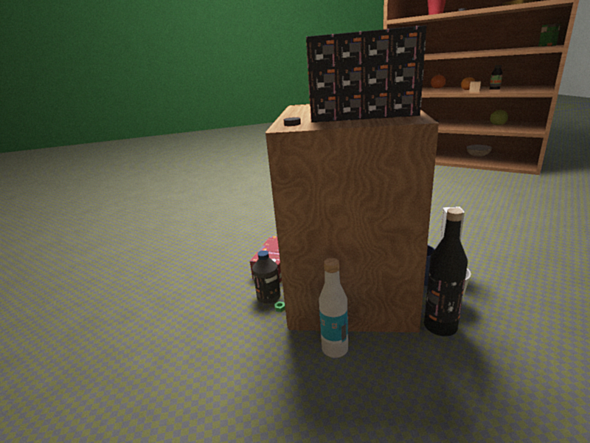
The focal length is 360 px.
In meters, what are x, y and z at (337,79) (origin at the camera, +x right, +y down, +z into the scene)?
(0.083, -0.277, 0.694)

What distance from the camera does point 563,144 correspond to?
6.949 feet

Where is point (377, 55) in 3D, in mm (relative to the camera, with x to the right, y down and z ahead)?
(155, -311, 670)

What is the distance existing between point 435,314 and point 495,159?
1.445 m

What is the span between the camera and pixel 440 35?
6.375 ft

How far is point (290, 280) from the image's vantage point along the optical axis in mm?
816

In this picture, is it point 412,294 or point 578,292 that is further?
point 578,292

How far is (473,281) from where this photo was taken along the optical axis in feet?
3.276

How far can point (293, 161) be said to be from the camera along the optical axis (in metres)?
0.693

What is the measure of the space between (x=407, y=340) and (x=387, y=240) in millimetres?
255

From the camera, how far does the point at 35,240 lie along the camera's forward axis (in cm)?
147.6

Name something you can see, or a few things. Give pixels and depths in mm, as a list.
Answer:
- bottle (266, 278): 947 mm
- box (366, 74): 685 mm

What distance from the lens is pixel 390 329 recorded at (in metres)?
0.846

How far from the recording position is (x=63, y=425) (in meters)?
0.692

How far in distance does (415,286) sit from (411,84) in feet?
1.385

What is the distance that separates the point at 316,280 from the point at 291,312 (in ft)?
0.370

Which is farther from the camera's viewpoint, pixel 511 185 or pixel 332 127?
pixel 511 185

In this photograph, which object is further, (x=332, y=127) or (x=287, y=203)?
(x=287, y=203)
